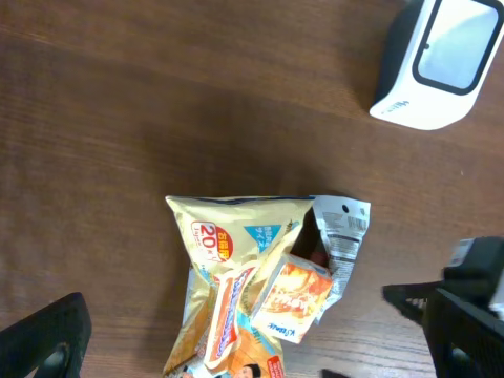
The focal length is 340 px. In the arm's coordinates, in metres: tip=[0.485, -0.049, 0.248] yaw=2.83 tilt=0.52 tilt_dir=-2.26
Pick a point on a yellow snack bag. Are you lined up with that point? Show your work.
Yellow snack bag: pixel (222, 284)
Where the gripper would land: (210, 236)
Error right in the image ~ 0.010 m
Error up in the image ~ -0.038 m
Image right, in the arm's axes = (cos(yaw), sin(yaw)) = (cos(2.83), sin(2.83)) = (-0.952, 0.307)
Image up, in the arm's axes = (-sin(yaw), cos(yaw)) = (-0.307, -0.952)
Move = error right * image right + error up * image up = 0.010 * (-0.952, 0.307) + (-0.038) * (-0.307, -0.952) = (0.002, 0.039) m
Target = tip + move = (0.485, -0.049) + (0.002, 0.039) = (0.487, -0.010) m
Length of the move = sqrt(0.002**2 + 0.039**2) = 0.039 m
Lined up (within 0.02 m)? 0.039 >= 0.02, so no
